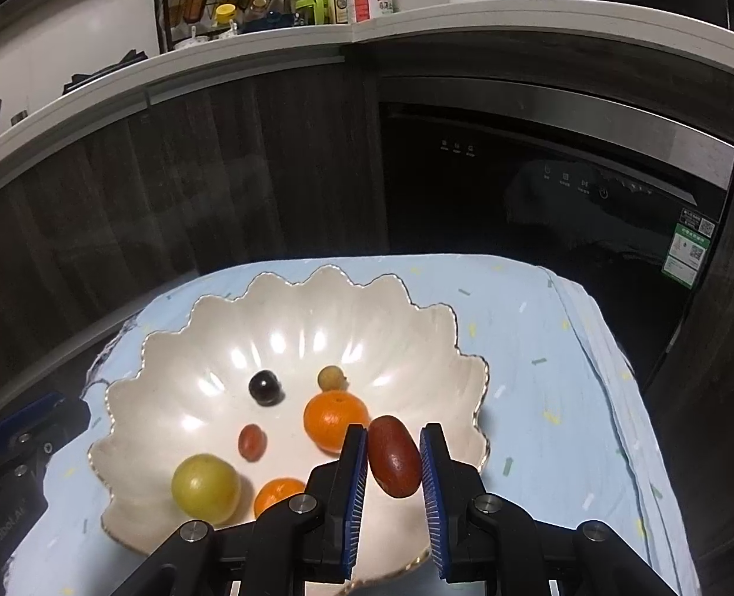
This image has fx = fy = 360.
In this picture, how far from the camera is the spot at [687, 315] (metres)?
The spot at [687, 315] is at a depth of 0.293 m.
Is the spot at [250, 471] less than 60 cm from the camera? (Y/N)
Y
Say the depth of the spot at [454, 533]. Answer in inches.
Looking through the camera, the spot at [454, 533] is about 2.4 in away.
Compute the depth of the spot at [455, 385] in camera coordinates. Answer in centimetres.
In camera coordinates, the spot at [455, 385] has a depth of 22.8 cm.
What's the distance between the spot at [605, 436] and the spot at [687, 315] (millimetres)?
Measured in 3D, the distance from the spot at [605, 436] to the spot at [687, 315] is 219 mm.
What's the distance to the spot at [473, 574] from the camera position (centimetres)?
From the lens, the spot at [473, 574] is about 5.5 cm away.
